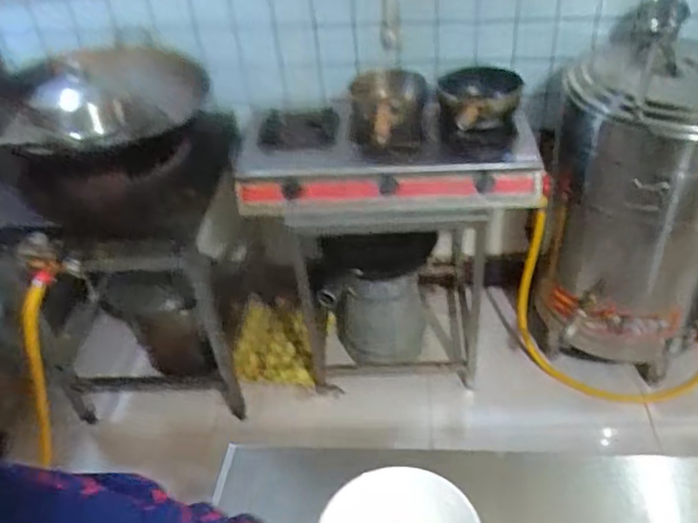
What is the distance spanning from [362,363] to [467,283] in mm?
483

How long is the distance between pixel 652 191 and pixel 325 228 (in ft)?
2.432

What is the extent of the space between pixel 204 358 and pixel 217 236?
0.433 metres

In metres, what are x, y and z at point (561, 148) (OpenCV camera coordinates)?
(0.577, -0.306, 1.687)

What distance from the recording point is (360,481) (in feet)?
2.063

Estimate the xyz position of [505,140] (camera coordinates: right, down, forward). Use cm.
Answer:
(37.8, -28.8, 150.4)

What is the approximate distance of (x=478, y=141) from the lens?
1499 mm

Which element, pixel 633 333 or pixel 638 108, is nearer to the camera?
pixel 638 108

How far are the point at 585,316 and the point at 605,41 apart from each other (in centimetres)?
73.6

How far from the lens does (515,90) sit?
155.6 centimetres

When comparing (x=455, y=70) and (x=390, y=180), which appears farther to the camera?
(x=455, y=70)

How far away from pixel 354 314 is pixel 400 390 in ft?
0.885

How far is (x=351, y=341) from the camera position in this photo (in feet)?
6.804

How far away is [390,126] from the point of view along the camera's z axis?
153.4 cm

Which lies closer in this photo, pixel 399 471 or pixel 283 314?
pixel 399 471

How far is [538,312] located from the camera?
191.4 centimetres

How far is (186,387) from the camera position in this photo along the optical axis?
72.29 inches

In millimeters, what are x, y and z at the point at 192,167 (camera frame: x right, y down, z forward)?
(-339, -204, 1449)

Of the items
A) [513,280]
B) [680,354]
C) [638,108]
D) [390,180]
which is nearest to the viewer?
[638,108]

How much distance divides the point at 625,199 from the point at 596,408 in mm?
696

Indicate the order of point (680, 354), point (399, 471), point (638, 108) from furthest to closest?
1. point (680, 354)
2. point (638, 108)
3. point (399, 471)

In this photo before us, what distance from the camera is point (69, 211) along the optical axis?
1.563 metres

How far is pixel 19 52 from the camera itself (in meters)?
1.764
